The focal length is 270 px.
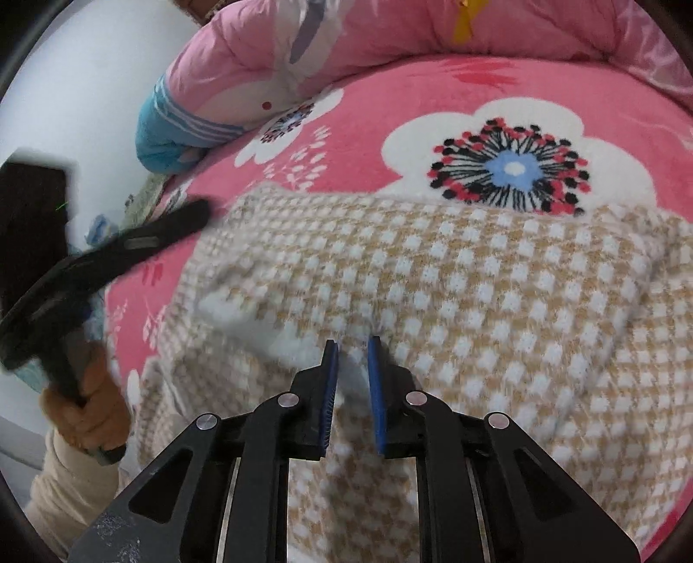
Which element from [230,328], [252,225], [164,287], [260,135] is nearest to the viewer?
[230,328]

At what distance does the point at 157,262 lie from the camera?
0.432 metres

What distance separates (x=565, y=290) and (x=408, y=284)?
0.234ft

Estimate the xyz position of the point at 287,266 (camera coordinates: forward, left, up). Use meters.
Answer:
(0.166, 0.042, 0.011)

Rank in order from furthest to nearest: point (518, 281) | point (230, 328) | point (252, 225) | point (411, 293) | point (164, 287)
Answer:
point (164, 287) → point (252, 225) → point (230, 328) → point (411, 293) → point (518, 281)

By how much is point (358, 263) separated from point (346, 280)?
11 millimetres

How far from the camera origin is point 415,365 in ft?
0.340

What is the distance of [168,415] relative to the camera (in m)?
0.185

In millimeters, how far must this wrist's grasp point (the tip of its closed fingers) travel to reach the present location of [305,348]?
27

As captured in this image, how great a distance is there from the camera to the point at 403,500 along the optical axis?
0.084 metres

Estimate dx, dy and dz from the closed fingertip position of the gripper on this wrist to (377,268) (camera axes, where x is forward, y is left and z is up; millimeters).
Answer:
(2, -10, 44)

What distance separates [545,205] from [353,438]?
0.575ft

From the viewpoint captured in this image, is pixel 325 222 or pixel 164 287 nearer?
pixel 325 222

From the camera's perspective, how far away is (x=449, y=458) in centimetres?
5.2

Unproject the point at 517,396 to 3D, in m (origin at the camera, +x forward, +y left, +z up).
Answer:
(0.079, -0.061, -0.042)

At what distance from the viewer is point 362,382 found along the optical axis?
0.361ft

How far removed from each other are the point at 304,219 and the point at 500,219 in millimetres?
129

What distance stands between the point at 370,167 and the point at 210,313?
188 mm

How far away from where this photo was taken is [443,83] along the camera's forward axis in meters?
0.241

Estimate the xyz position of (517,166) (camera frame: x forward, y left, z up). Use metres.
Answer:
(0.157, -0.121, 0.087)

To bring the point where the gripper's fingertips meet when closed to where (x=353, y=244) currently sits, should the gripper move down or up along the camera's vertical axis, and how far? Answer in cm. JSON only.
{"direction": "up", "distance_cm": 5.8}

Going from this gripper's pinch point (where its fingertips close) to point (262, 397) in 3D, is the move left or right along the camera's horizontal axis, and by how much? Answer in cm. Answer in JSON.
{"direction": "left", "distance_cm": 5.3}

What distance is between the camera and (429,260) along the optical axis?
12.1 centimetres

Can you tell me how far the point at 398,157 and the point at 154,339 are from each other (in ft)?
1.268

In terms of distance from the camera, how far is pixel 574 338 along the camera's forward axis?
0.246 ft
